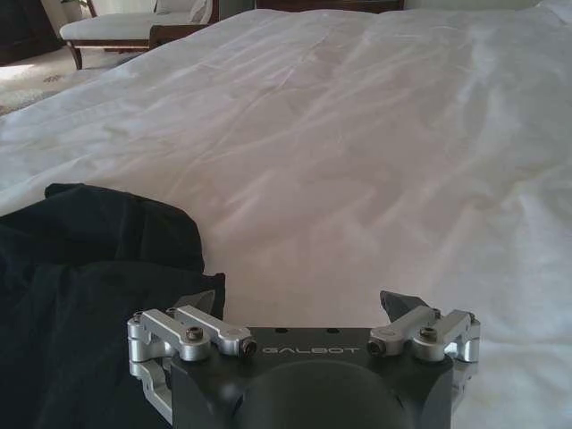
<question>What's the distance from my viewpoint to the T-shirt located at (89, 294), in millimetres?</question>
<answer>Approximately 267 millimetres</answer>
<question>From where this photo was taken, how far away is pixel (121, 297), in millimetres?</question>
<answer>Approximately 259 millimetres</answer>
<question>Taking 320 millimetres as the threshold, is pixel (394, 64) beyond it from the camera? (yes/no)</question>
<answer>Yes</answer>
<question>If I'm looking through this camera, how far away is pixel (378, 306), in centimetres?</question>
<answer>Approximately 29.0 centimetres</answer>
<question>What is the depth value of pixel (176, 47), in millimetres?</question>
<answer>Approximately 1015 millimetres</answer>
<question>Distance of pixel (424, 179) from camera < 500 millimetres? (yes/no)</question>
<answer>Yes</answer>
